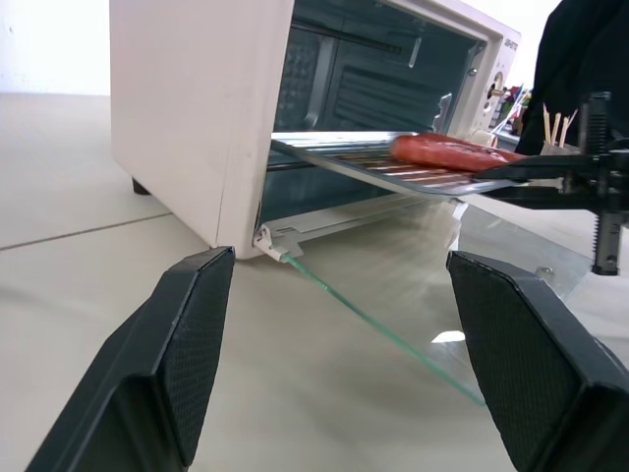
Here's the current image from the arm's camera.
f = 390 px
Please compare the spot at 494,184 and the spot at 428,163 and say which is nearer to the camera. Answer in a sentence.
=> For the spot at 494,184 versus the spot at 428,163, closer to the camera is the spot at 494,184.
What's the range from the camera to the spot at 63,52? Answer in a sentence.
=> The spot at 63,52 lies at roughly 56.4 centimeters from the camera.
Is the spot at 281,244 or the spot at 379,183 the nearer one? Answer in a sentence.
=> In the comparison between the spot at 281,244 and the spot at 379,183, the closer to the camera is the spot at 379,183.
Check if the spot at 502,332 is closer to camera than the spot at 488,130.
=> yes
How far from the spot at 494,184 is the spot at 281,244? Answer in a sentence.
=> Between the spot at 281,244 and the spot at 494,184, the distance is 13.7 centimeters.
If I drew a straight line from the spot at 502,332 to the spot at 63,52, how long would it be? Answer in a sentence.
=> A straight line from the spot at 502,332 to the spot at 63,52 would be 70.0 centimeters long.
